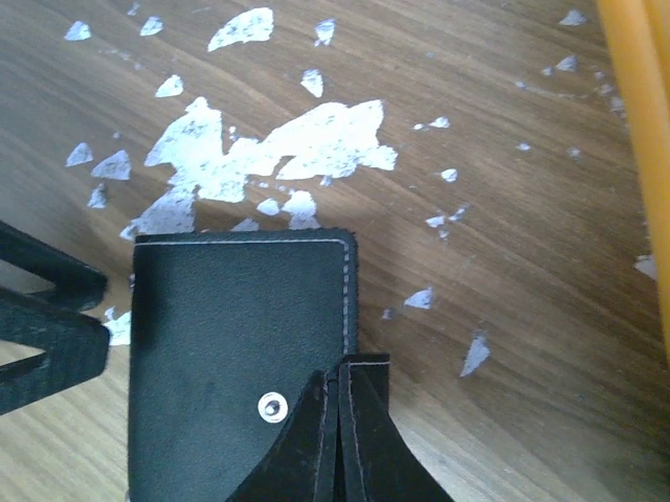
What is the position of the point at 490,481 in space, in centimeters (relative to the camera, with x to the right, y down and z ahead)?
(4.8, 7.2, 12.7)

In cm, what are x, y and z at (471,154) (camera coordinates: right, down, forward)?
(4.4, -3.2, 13.4)

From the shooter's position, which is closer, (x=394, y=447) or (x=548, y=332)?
(x=394, y=447)

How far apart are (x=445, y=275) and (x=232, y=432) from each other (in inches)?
3.22

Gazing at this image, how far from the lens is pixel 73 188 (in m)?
0.163

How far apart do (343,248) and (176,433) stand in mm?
79

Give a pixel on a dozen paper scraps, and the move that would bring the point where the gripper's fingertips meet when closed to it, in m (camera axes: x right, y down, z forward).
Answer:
(283, 147), offset (-0.020, -0.070, 0.051)

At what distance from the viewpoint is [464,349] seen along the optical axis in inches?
5.15

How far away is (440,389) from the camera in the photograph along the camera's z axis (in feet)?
0.431

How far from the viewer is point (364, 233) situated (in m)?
0.139

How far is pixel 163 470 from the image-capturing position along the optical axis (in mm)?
129

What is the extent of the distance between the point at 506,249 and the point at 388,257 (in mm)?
37

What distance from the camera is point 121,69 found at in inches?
6.38

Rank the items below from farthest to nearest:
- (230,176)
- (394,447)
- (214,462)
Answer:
(230,176)
(214,462)
(394,447)

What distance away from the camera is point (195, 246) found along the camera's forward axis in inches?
5.00

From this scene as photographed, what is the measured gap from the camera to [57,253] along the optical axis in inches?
5.64

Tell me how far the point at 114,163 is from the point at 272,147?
0.066 m

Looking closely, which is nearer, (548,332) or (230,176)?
(548,332)
